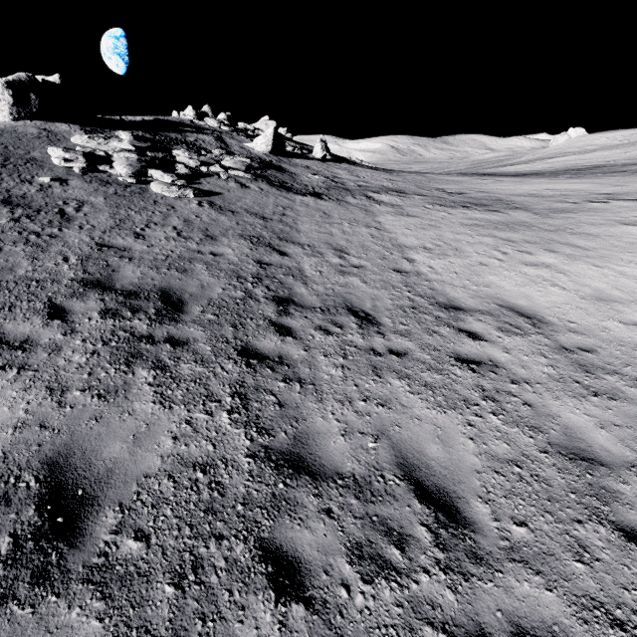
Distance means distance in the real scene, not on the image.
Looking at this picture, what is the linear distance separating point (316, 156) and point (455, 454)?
34.6 metres

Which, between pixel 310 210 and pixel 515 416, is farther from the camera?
pixel 310 210

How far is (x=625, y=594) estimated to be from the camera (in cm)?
320

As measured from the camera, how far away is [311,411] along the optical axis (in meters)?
4.85

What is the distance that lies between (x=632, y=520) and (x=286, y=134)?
6243 centimetres

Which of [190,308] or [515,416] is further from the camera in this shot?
[190,308]

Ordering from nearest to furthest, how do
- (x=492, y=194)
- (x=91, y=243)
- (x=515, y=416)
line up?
(x=515, y=416) < (x=91, y=243) < (x=492, y=194)

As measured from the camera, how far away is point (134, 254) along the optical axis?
845cm

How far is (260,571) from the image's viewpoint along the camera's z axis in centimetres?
307

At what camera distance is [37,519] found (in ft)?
10.5

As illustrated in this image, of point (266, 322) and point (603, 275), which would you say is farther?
point (603, 275)

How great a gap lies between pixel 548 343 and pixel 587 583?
474 centimetres

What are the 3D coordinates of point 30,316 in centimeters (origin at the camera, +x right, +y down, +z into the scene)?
(-522, -5, 577)

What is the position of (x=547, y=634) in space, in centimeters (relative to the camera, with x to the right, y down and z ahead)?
(209, 287, 290)

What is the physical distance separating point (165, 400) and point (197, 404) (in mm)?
460

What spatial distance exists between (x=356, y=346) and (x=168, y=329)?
11.9ft

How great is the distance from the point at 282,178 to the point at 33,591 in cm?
2010

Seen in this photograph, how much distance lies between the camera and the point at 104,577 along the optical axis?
9.45 ft

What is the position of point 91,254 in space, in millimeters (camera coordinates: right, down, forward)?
(-5763, -1627, 8070)

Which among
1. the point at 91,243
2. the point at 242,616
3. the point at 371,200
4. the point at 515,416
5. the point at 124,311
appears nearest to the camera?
the point at 242,616

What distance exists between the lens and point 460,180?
1038 inches

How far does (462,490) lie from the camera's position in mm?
4008

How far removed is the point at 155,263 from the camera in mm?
8195
